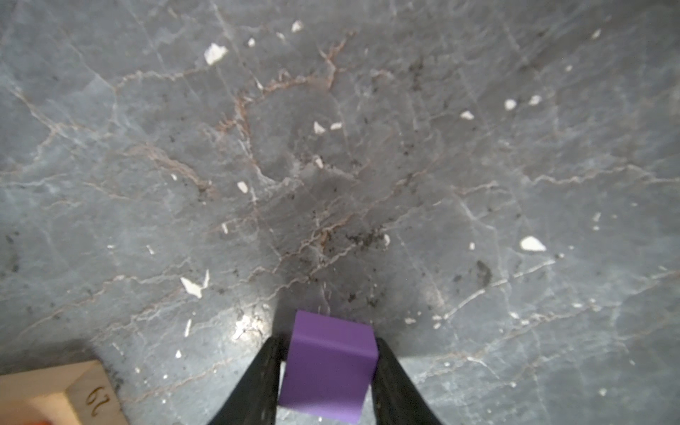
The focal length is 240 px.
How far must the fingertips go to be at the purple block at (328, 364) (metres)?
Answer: about 0.015 metres
